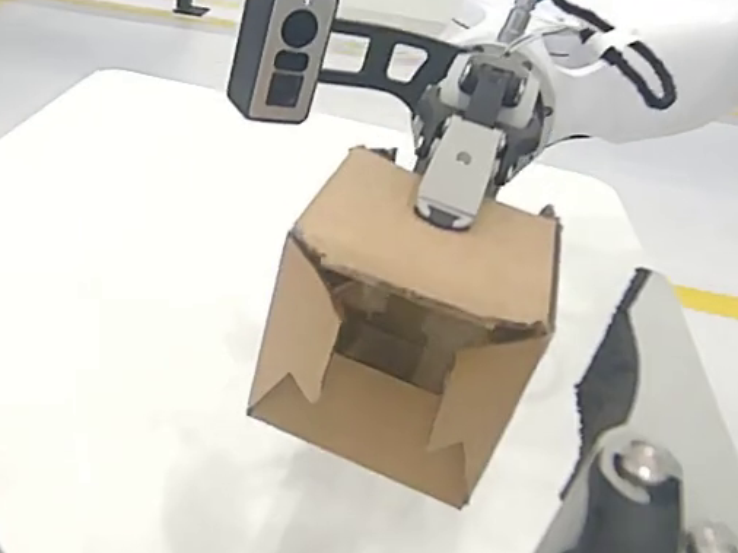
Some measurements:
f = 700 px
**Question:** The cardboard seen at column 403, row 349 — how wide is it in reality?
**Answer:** Somewhere near 80 millimetres.

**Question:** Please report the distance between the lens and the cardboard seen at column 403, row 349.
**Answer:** The camera is 237 millimetres from the cardboard seen at column 403, row 349.

